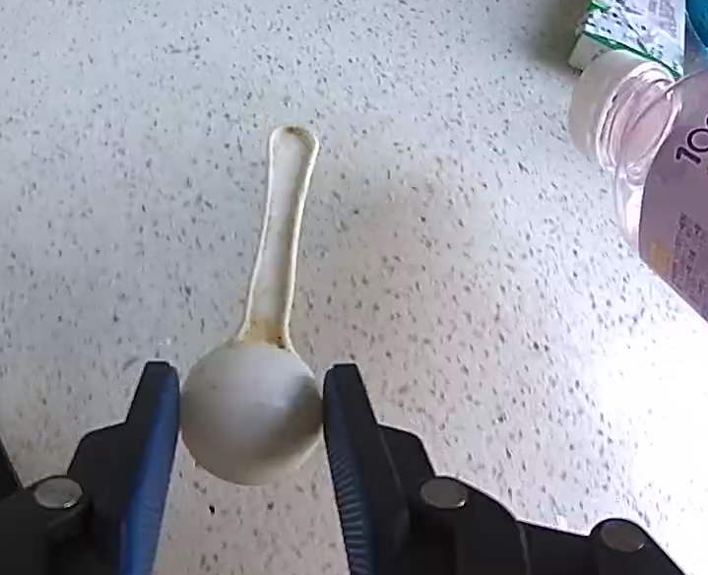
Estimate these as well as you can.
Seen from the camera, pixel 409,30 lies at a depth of 267 mm.
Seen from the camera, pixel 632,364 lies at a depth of 221 mm.
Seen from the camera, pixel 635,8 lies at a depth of 266 mm.
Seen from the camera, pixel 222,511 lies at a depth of 181 mm.
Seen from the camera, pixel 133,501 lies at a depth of 70 mm.
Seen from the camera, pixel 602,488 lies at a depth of 201 mm.
